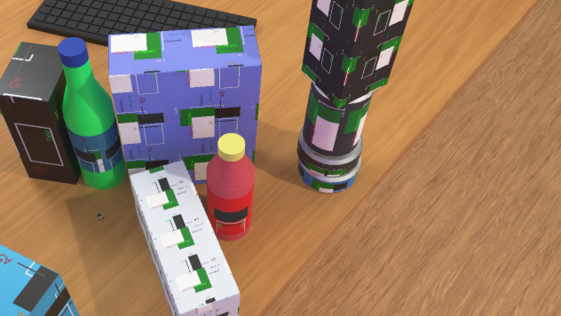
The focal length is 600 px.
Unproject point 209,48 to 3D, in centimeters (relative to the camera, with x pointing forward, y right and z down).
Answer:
(67.2, -7.9, -12.2)

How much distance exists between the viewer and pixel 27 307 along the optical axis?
1.568ft

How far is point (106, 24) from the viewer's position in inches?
38.45

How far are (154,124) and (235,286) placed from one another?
21.8 cm

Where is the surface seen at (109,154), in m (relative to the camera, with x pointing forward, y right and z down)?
(0.754, -0.217, -0.005)

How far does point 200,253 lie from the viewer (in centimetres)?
64.8

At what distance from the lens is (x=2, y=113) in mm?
698

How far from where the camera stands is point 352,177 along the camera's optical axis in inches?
32.18

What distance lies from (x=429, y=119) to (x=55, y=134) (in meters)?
0.542

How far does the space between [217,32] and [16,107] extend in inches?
9.87

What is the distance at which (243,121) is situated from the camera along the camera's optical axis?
73.2 cm

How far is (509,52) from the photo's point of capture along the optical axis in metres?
2.223

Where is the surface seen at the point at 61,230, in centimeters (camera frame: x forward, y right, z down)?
(76.1, -28.4, 9.4)

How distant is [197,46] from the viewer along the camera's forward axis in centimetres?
67.2

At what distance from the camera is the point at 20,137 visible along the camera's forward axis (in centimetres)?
73.1
